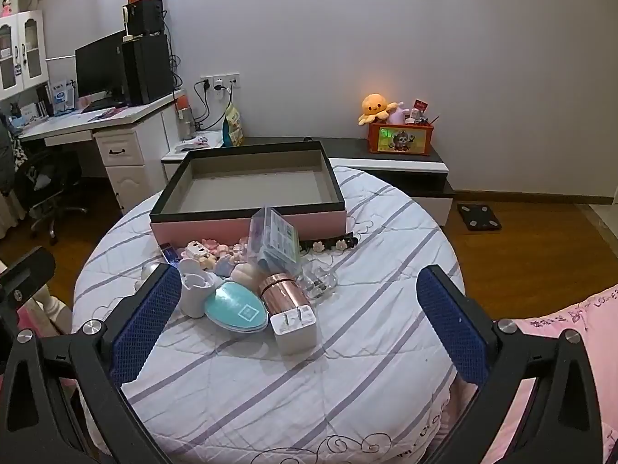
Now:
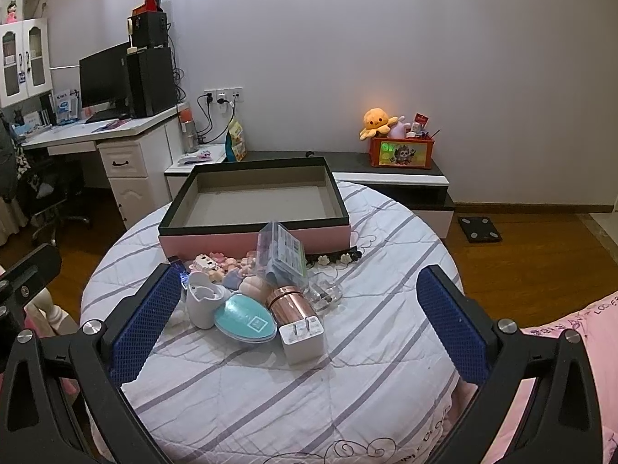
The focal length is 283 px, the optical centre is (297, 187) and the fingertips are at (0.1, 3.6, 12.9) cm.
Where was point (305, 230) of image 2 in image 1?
[299, 216]
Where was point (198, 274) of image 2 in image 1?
[189, 262]
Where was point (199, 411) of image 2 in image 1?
[189, 403]
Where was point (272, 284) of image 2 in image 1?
[264, 271]
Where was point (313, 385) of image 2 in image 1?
[305, 377]
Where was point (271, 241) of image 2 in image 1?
[263, 227]
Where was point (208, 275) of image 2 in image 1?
[199, 262]
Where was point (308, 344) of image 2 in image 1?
[300, 334]
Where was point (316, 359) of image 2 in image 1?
[310, 350]
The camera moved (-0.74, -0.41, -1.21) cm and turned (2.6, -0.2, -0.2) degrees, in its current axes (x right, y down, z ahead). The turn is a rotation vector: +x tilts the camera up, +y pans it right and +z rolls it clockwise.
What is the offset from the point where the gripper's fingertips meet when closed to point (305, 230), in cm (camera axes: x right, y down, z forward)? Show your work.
Same point in image 1: (299, 216)
Lens distortion: small
Corrected for the turn = (299, 216) rotated by (-2.6, 0.2, 0.2) degrees = (300, 229)
Parallax in x = 300 − 305 = -5 px, too small to triangulate
Estimated depth ≈ 38.5 cm
Right of the camera ≈ 1.1 cm
Down from the camera ≈ 6.0 cm
From the fingertips = (right, down, depth) − fingertips = (1.1, 6.0, 38.5) − (0.1, 3.6, 12.9) = (1.0, 2.4, 25.6) cm
Would closing now pinch that exact spot? no
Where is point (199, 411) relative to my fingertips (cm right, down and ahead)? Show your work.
Same point in image 1: (189, 403)
Lens distortion: too large to triangulate
Estimated depth ≈ 19.1 cm
Right of the camera ≈ -9.1 cm
Down from the camera ≈ 21.0 cm
From the fingertips = (right, down, depth) − fingertips = (-9.1, 21.0, 19.1) − (0.1, 3.6, 12.9) = (-9.2, 17.4, 6.2) cm
Would closing now pinch that exact spot? no
